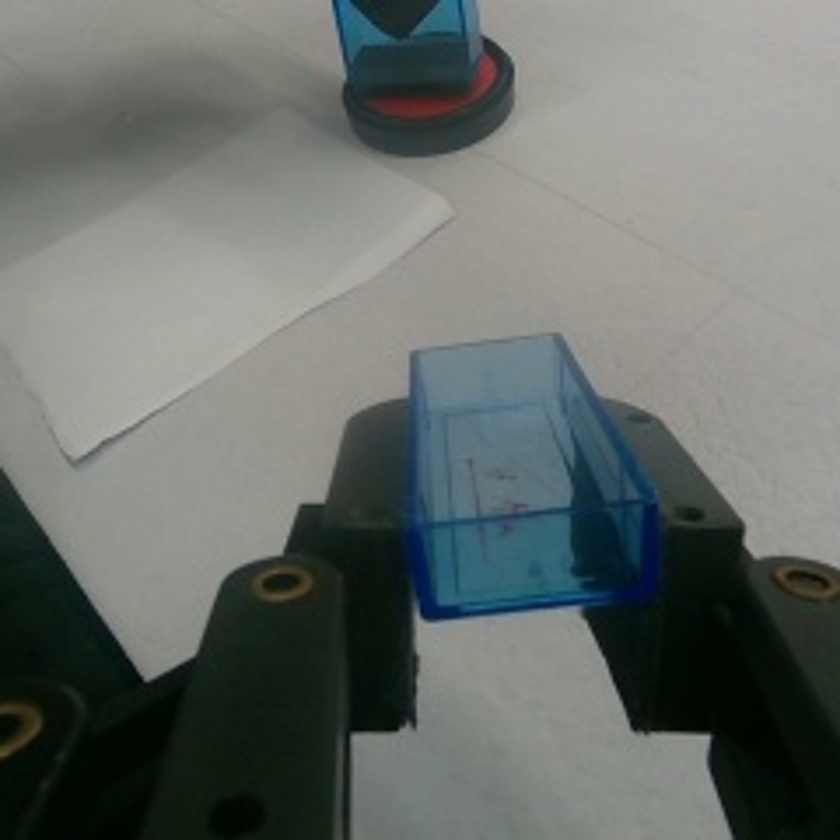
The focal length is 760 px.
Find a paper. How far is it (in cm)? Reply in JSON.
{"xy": [148, 299], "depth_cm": 27.0}
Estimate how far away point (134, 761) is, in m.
0.063
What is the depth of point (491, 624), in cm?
18.6
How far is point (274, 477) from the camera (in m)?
0.220
